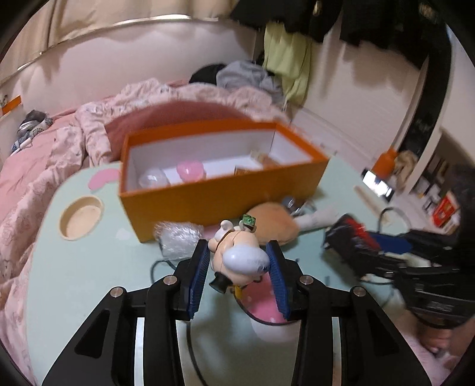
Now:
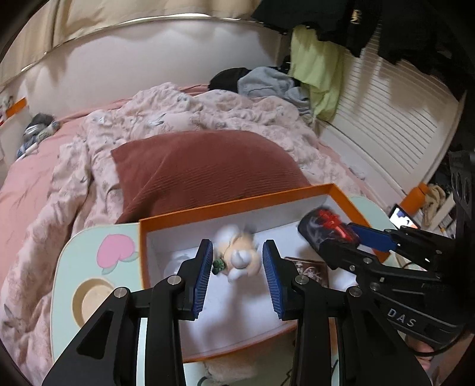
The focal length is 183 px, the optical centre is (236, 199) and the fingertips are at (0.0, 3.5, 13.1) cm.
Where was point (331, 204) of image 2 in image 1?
[279, 138]
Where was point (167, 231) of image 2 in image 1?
[147, 147]
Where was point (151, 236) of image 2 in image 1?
[133, 151]
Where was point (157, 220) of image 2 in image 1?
[138, 136]
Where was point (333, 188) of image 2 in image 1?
[279, 125]
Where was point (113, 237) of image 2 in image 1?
[102, 171]
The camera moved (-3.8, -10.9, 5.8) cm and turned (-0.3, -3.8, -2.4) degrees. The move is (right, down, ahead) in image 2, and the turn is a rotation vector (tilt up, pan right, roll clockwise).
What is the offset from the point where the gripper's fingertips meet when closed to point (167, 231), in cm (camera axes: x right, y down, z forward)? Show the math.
Match in image 1: (147, 147)
Lens distortion: too large to triangulate
Depth by eye ≈ 17.2 cm
Right of the camera ≈ -6.8 cm
Down from the camera ≈ 3.2 cm
From the fingertips = (right, down, depth) - fingertips = (-6.8, 3.2, 17.2) - (0.0, 3.5, 13.1) = (-6.8, -0.3, 4.1) cm
Between the fingers? no
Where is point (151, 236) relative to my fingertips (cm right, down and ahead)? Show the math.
Match in image 1: (133, 151)
Lens distortion: too large to triangulate
Depth by eye ≈ 16.8 cm
Right of the camera ≈ -8.6 cm
Down from the camera ≈ 3.8 cm
From the fingertips = (right, down, depth) - fingertips = (-8.6, 3.8, 16.8) - (0.0, 3.5, 13.1) = (-8.6, 0.3, 3.7) cm
Between the fingers? no
